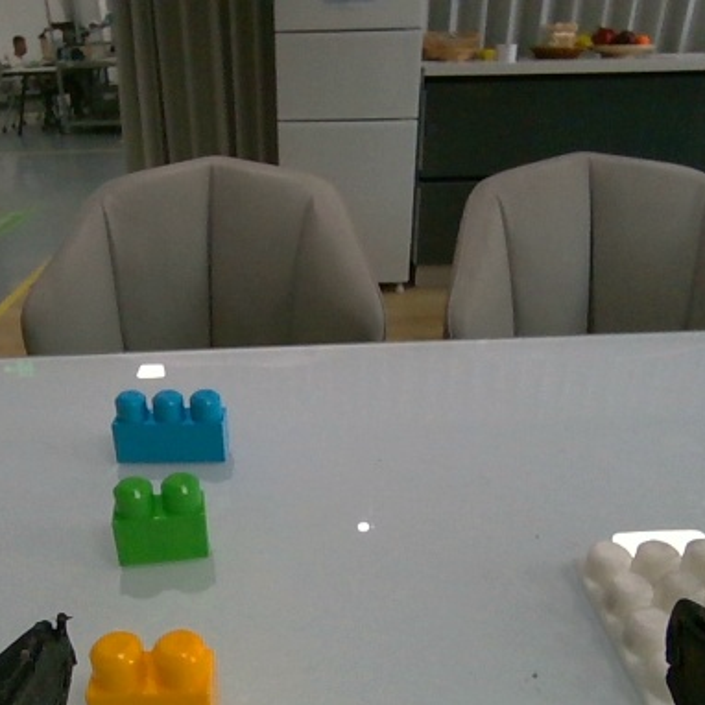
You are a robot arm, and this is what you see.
Q1. How far are you from the yellow block seen at (154,689)? Measure from the fingertips.
A) 0.292 metres
B) 0.139 metres
A1. A)

